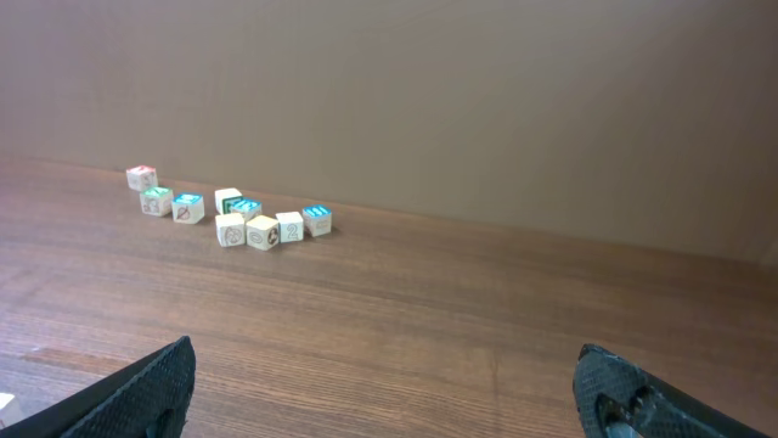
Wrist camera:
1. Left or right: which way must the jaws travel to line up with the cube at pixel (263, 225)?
left
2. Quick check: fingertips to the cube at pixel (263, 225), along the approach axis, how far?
36.6 centimetres
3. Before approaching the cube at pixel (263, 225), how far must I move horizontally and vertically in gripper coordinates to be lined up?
left by 15.3 centimetres, down by 14.0 centimetres
